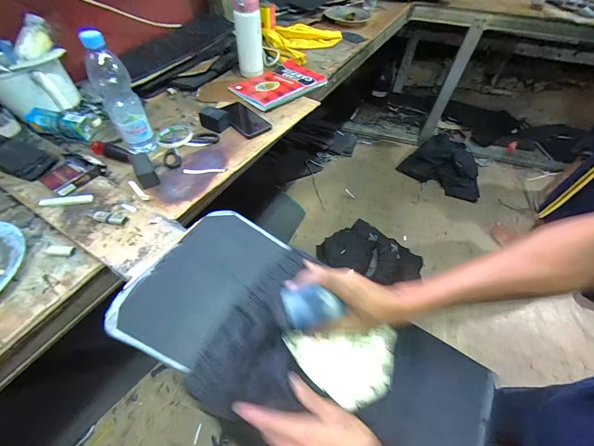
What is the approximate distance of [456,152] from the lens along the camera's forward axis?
174.0cm

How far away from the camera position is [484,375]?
1.212ft

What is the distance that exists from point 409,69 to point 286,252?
2.029m

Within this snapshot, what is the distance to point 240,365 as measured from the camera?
0.357m

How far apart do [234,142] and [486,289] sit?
575mm

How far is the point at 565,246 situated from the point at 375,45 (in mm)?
1138

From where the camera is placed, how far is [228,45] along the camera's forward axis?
860 millimetres

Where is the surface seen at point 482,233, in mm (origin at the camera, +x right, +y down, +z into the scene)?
(1009, 56, 1505)

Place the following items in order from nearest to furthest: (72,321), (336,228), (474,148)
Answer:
(72,321)
(336,228)
(474,148)

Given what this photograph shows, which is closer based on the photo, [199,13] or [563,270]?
[563,270]

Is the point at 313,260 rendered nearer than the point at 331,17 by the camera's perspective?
Yes

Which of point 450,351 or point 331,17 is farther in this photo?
point 331,17

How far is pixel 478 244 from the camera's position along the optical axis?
57.84 inches

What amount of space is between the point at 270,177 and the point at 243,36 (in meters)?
0.837

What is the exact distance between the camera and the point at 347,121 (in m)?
1.947

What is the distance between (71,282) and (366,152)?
1.692 metres

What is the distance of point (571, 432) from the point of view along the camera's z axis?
36.2 cm

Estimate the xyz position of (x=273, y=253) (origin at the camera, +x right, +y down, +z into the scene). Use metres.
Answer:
(-0.039, 0.051, 0.465)

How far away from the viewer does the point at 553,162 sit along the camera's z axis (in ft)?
5.819

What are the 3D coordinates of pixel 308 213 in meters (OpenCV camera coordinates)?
(0.060, -0.051, 1.500)

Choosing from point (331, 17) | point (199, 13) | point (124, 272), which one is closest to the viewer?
point (124, 272)

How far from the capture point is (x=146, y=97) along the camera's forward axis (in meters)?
0.779

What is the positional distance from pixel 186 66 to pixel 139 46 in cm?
25.3
